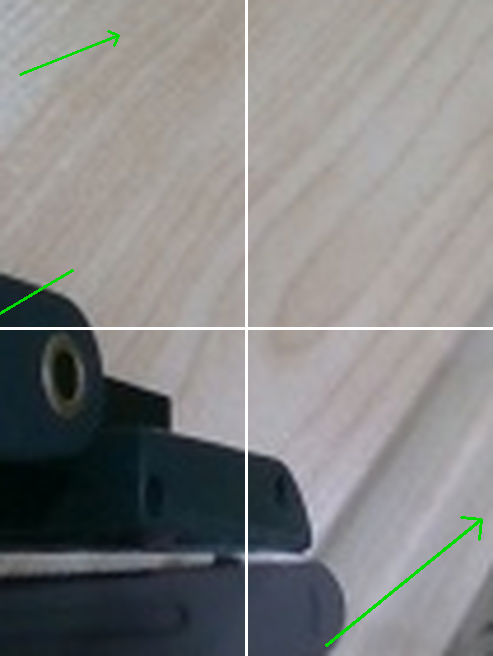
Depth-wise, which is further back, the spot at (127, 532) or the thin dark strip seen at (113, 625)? the thin dark strip seen at (113, 625)
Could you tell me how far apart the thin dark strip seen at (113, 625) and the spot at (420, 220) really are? 8.8 cm
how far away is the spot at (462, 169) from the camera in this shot 16.8 cm
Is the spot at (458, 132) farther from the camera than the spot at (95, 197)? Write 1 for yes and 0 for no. 1
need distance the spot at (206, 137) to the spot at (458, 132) 4.7 cm
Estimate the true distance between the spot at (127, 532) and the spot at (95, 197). 6.6 cm
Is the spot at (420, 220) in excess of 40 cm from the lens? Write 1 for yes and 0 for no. 0
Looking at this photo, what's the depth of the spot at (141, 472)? 7.4 cm
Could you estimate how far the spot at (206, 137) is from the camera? 14.4 cm
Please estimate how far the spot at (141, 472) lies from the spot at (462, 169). 10.9 cm
